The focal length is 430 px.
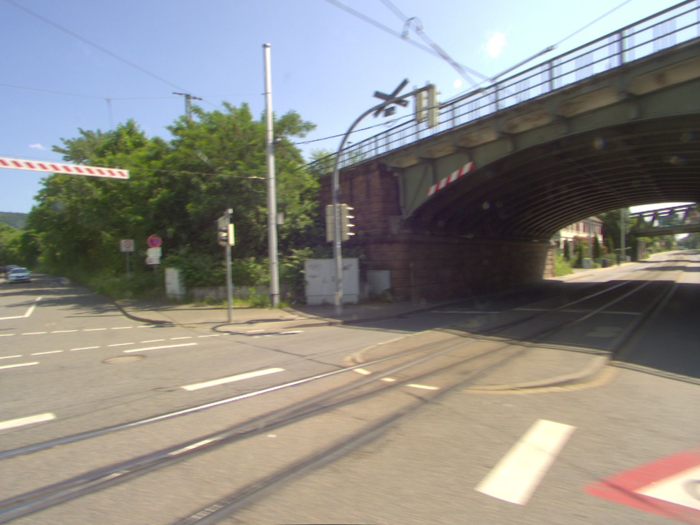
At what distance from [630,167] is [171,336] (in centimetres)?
1856

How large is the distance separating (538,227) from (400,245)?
17745mm

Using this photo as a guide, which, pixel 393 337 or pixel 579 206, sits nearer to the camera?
pixel 393 337

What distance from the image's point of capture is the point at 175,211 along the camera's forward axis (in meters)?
20.4

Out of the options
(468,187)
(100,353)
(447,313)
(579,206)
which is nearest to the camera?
(100,353)

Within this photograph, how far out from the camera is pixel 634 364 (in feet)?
21.7

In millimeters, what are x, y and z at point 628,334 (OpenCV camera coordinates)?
(5425, 1361, 8697)

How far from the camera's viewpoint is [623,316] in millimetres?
11364

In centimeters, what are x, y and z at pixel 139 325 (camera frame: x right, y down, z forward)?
(-624, 179, 1237)

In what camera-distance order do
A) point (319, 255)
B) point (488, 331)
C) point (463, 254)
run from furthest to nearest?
1. point (463, 254)
2. point (319, 255)
3. point (488, 331)

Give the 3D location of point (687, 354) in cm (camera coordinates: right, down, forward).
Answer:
(560, 148, 747)

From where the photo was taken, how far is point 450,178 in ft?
52.5

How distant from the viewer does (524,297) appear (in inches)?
800

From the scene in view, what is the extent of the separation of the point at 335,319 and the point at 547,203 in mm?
16645

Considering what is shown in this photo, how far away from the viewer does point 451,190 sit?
18152 mm

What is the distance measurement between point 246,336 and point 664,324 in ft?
33.5

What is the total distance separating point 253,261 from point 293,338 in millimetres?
9304

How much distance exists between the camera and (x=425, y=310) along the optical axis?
51.6 ft

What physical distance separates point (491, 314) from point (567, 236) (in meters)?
51.2

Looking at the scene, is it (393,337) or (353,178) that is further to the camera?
(353,178)

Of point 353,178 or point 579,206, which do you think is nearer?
point 353,178

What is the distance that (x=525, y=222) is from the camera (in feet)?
94.7

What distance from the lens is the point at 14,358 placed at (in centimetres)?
786
